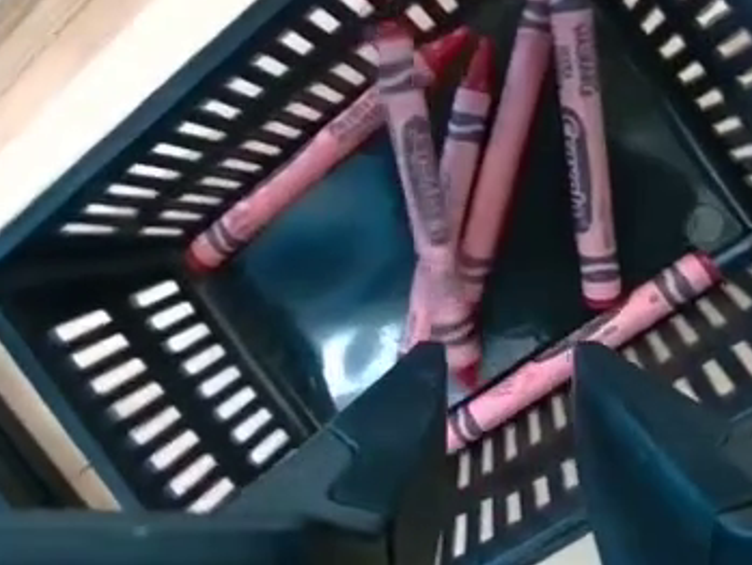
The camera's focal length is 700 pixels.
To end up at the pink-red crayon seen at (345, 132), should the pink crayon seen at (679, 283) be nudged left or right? Left.
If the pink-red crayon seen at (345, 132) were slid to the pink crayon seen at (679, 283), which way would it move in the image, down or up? Down.
